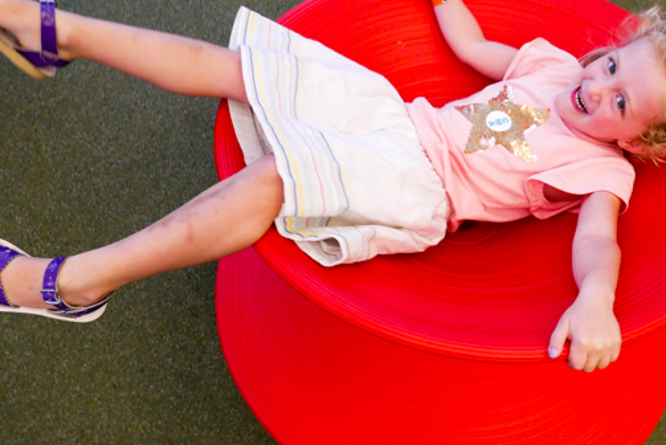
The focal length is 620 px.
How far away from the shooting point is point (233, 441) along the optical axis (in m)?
1.31

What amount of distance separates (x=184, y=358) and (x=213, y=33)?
0.87 m

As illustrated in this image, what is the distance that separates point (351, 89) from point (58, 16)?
0.51 meters

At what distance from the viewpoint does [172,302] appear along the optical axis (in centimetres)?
143

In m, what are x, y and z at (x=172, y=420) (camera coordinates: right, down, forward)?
(-0.33, 0.41, 1.33)

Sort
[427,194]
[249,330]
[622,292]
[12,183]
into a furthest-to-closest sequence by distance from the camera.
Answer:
1. [12,183]
2. [249,330]
3. [427,194]
4. [622,292]

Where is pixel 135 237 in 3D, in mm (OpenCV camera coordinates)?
(-313, 23, 1009)

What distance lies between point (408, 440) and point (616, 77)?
2.46 feet

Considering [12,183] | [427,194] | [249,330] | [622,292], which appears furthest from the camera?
[12,183]

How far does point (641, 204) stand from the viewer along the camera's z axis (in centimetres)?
104

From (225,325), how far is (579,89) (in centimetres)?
83

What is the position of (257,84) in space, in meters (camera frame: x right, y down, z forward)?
(-0.12, -0.23, 1.03)

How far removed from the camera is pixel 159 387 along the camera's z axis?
1353mm

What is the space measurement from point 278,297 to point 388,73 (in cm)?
52

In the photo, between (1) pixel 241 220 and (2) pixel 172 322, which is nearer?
(1) pixel 241 220

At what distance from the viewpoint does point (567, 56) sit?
1.16 metres

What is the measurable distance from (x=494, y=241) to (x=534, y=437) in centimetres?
37

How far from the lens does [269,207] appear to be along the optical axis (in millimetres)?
948

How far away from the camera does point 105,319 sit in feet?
4.61

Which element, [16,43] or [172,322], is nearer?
[16,43]

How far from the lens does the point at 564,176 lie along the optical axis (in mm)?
1038

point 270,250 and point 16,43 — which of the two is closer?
point 270,250

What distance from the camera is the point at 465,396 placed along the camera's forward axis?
1180 mm
